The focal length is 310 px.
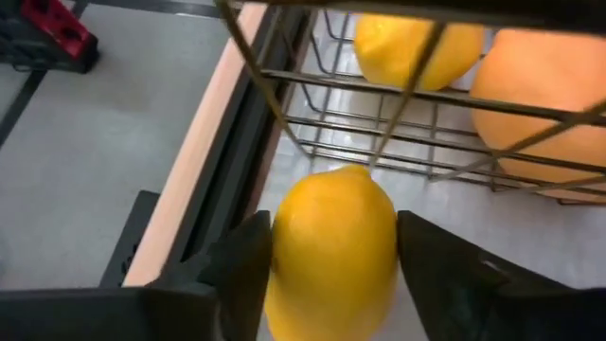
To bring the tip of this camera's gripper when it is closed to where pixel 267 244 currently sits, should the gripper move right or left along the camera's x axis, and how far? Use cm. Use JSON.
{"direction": "left", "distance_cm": 2.2}

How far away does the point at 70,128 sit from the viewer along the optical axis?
122.0 cm

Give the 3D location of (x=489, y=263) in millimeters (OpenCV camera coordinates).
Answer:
(40, 20, 67)

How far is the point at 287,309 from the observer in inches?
3.87

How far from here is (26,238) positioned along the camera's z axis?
3.567 ft

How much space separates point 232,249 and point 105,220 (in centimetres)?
123.6

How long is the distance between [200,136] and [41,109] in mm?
1550

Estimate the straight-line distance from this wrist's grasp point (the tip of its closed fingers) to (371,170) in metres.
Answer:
0.05

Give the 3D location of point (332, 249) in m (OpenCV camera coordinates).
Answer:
(0.008, 0.023, 0.092)

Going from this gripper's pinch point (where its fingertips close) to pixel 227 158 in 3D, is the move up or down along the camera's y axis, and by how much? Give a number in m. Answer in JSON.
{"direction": "up", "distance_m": 0.026}

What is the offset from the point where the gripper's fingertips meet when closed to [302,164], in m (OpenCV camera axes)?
(-0.012, -0.024, 0.047)

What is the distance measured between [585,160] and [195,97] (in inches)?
49.89

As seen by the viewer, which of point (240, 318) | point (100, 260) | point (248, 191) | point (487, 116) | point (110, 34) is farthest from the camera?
point (110, 34)

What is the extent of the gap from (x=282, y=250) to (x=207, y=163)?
6.6cm

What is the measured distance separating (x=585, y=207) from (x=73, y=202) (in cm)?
139.0

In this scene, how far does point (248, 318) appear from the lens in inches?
3.07

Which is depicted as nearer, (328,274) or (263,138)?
(328,274)

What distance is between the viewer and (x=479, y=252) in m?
0.07

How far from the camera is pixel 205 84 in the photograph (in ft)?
4.04

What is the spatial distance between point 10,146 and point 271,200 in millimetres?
1582

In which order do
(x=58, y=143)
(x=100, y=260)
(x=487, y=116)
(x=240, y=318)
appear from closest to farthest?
1. (x=240, y=318)
2. (x=487, y=116)
3. (x=100, y=260)
4. (x=58, y=143)

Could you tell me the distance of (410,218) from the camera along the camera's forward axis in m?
0.10

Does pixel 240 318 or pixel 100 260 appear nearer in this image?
pixel 240 318

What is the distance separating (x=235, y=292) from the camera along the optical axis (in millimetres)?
68

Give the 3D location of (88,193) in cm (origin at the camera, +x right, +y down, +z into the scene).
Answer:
(-80.3, 7.4, 112.2)

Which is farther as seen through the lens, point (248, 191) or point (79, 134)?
point (79, 134)

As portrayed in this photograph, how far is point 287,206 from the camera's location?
0.338 ft
